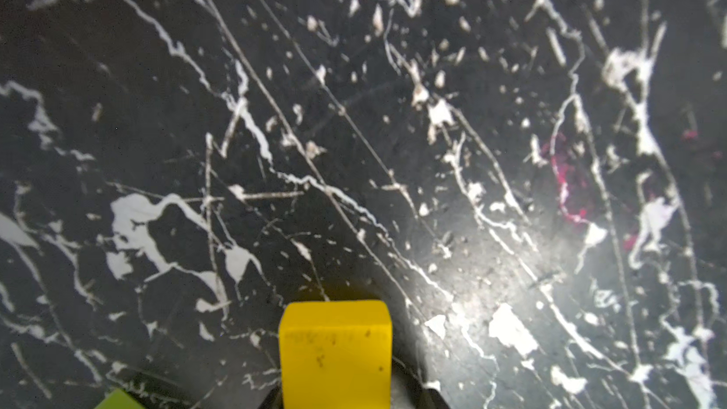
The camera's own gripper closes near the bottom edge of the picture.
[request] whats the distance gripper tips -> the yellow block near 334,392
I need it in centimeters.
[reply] 2.1 cm
